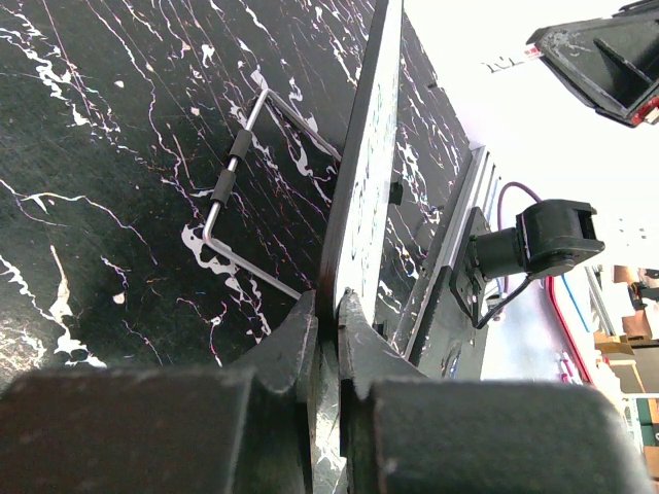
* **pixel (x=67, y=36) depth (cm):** 21.5
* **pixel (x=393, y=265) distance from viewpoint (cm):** 41.4
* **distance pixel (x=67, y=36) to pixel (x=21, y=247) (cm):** 12.1
